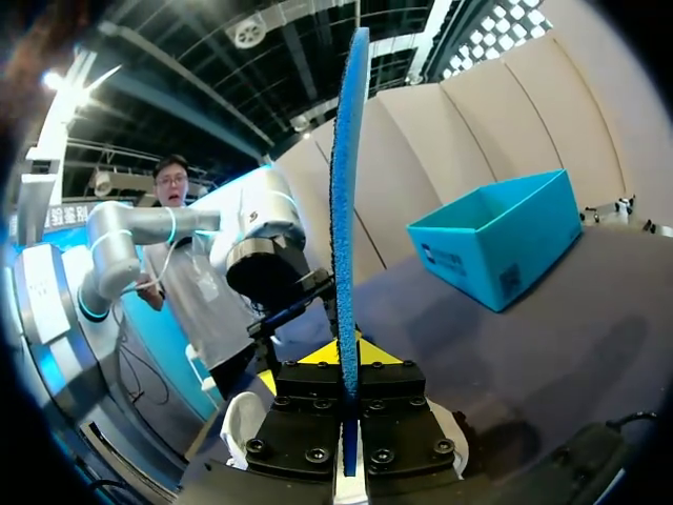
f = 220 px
Does point (385, 128) or point (257, 213) sit farther from the camera? Answer in a sentence.
Between point (385, 128) and point (257, 213), the greater distance from the camera belongs to point (385, 128).
how far apart point (257, 213) and point (385, 128)
Answer in a sentence.
The distance of point (257, 213) from point (385, 128) is about 168 centimeters.
Work out how far point (225, 138) is from the camera's viewpoint. Answer in a sentence.
The distance between the lens and point (225, 138) is 422 centimeters.
What depth would a depth sensor at the camera report for point (289, 177)? Answer in a sentence.
In camera coordinates, point (289, 177) has a depth of 189 centimeters.
distance from camera to point (313, 188)? Answer in a sentence.
Measured from the camera, point (313, 188) is 186 centimeters away.
What is the depth value of point (289, 124)? Answer in a sentence.
Judging by eye, point (289, 124) is 529 centimeters from the camera.
How far are point (443, 105) and point (289, 124) from each other? Answer in a sentence.
Measured in 3D, the distance from point (443, 105) to point (289, 124) is 511 centimeters.
